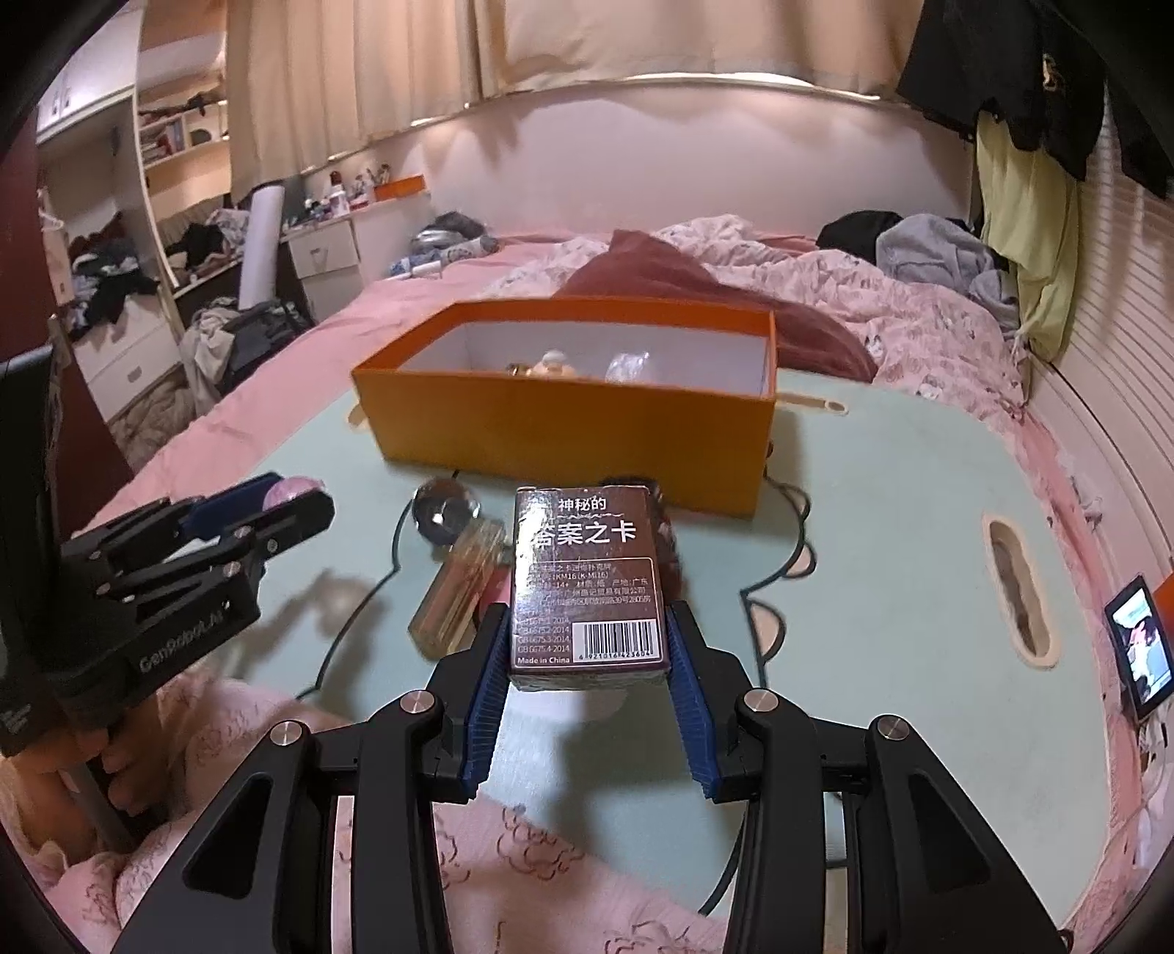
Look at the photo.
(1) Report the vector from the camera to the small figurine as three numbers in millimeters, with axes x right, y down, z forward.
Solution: [-23, -91, 294]
